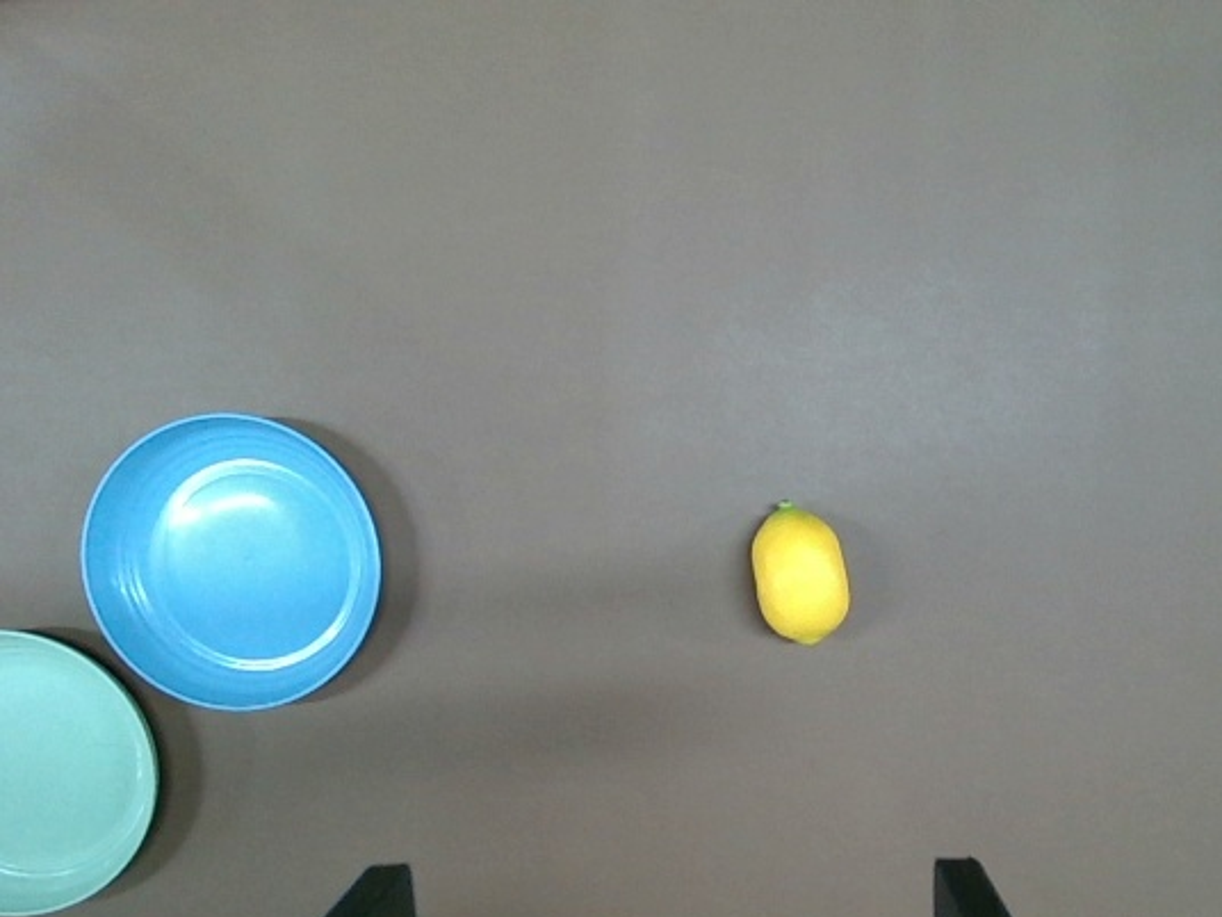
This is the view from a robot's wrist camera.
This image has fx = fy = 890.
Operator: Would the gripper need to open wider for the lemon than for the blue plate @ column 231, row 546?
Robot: no
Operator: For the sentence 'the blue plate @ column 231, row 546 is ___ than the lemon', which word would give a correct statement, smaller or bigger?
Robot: bigger
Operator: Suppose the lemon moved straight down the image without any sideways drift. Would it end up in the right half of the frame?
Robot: yes
